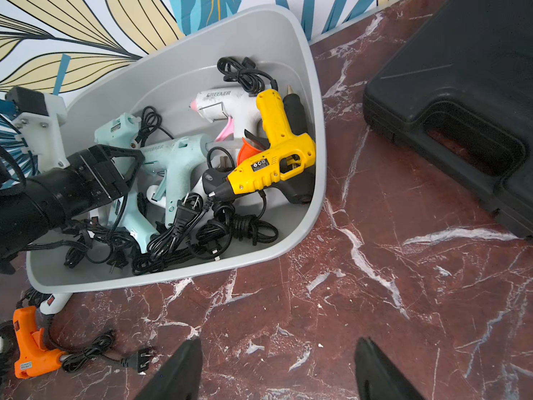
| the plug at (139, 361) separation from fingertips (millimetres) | 344 |
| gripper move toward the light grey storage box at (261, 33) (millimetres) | left by 24, then up by 147, then forward by 358 |
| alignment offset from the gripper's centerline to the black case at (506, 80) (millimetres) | right by 210, then up by 90 |
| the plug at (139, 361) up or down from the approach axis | down |
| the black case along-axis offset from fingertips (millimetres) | 189 |
